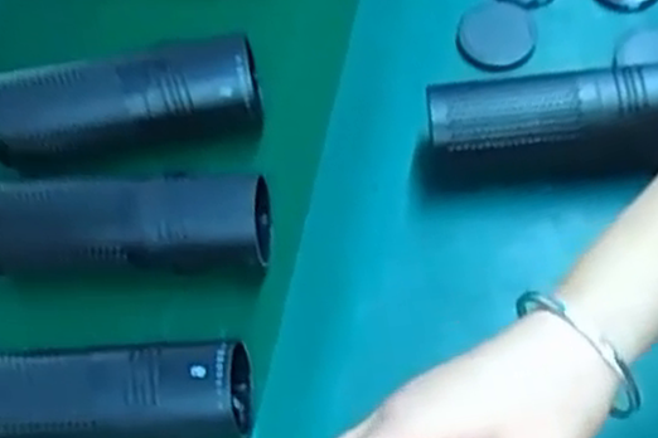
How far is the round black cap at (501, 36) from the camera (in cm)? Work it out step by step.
Edges: (456, 37), (536, 37)
Real span ≈ 5.3 cm
Span in the image = 536 - 456 = 80 px
Focal length ≈ 960 px
Distance = focal length · real span / span in the image = 960 · 5.3 / 80 = 63.6 cm
